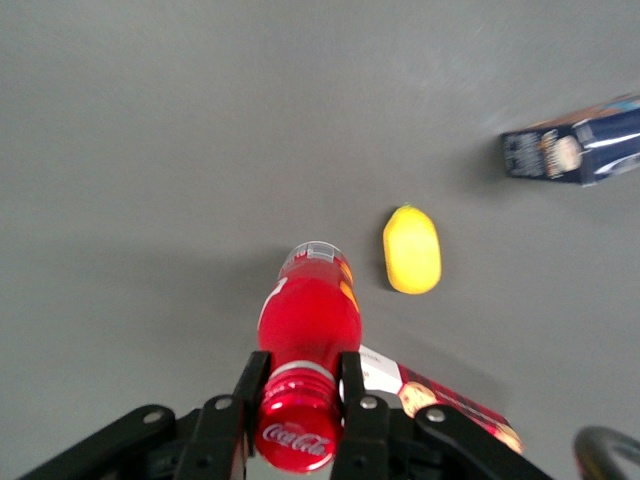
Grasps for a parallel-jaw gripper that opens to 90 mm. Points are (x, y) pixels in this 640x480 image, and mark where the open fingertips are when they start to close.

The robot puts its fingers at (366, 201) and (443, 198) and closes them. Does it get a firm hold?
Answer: No

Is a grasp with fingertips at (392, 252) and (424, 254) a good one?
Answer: No

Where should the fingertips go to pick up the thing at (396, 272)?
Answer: [[371, 251], [442, 243]]

